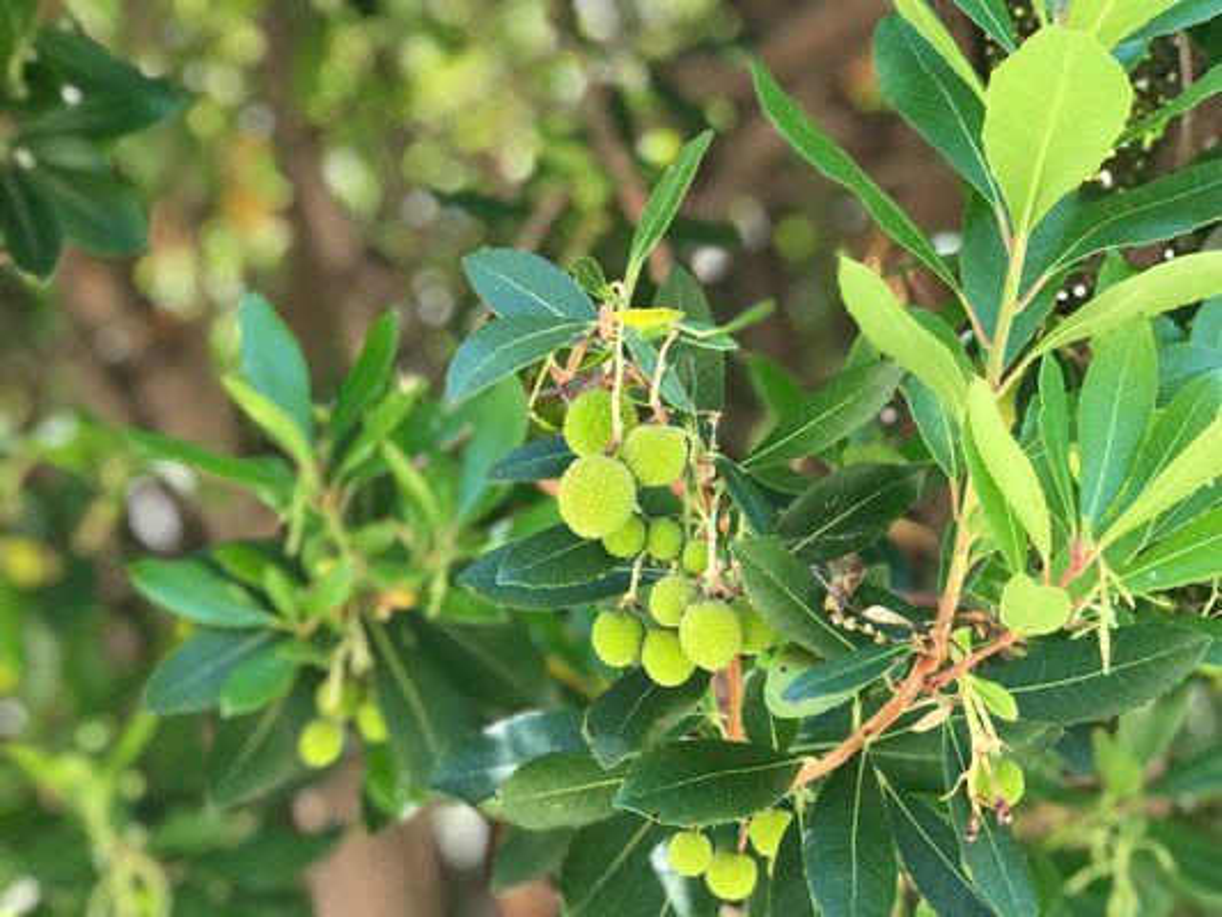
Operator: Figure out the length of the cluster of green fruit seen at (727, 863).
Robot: Around 3 centimeters.
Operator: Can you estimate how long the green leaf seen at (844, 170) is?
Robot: Around 7 centimeters.
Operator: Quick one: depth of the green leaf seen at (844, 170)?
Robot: Around 60 centimeters.
